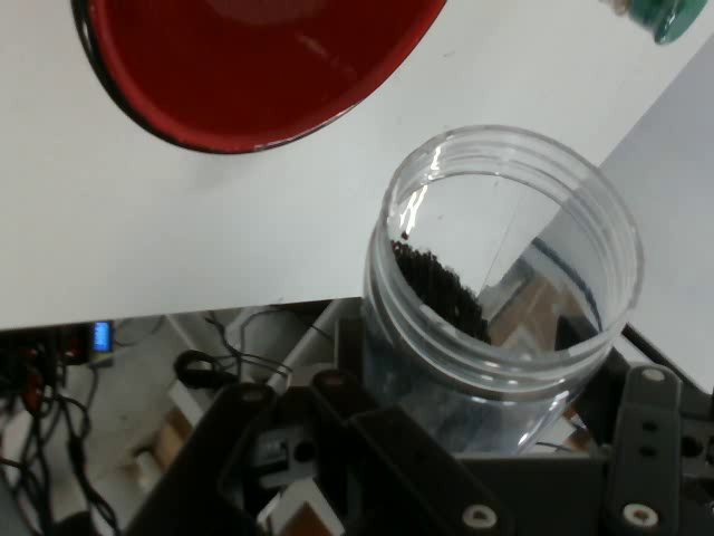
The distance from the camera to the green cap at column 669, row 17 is 33.0 cm.
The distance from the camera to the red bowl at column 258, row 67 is 26.5 cm.
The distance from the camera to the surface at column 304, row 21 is 27.4 cm.
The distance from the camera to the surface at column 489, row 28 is 42.6 cm.
